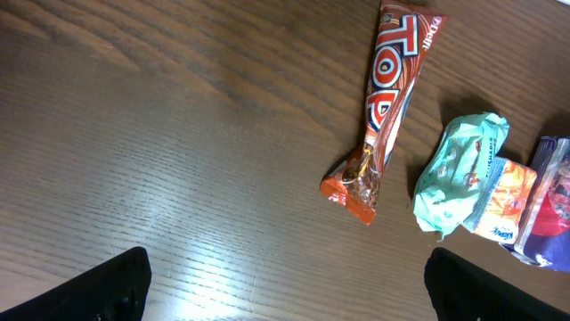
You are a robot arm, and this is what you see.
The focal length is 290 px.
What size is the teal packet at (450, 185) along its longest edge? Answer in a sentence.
At full length, the teal packet at (450, 185) measures close to 11 centimeters.
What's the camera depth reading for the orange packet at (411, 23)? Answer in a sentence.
The orange packet at (411, 23) lies at roughly 21 centimeters from the camera.
